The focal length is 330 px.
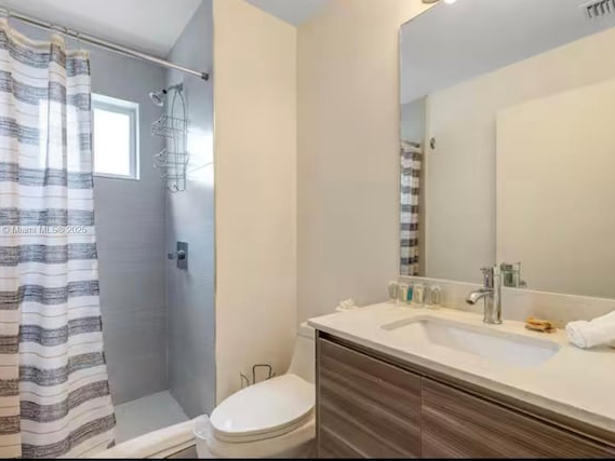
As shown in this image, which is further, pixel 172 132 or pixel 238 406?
pixel 172 132

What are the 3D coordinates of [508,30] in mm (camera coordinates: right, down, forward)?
(748, -746, 1259)

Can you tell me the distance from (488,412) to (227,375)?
143 cm

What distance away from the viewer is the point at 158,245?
2464 mm

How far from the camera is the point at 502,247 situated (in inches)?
50.5

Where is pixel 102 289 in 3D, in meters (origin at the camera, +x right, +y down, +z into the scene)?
(-1.39, 0.40, 2.20)

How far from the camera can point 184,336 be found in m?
2.21

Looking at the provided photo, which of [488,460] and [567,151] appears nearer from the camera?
[488,460]

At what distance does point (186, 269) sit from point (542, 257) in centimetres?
188

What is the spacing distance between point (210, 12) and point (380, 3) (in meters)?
0.92

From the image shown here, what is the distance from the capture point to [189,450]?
1.49 metres

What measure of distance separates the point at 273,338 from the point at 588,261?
5.16 ft

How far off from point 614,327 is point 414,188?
33.1 inches

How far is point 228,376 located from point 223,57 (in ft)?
5.79

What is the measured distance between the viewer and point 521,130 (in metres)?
1.23

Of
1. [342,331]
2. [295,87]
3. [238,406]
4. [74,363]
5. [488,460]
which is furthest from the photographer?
[295,87]

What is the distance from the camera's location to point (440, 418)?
32.3 inches

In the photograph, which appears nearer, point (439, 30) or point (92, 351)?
point (439, 30)

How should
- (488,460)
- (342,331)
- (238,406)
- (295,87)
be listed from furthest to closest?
(295,87), (238,406), (342,331), (488,460)

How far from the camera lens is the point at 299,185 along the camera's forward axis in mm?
2111

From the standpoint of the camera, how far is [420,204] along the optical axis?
153cm

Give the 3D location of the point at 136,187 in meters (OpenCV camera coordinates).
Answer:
(-1.23, -0.31, 2.35)

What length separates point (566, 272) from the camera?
3.67ft
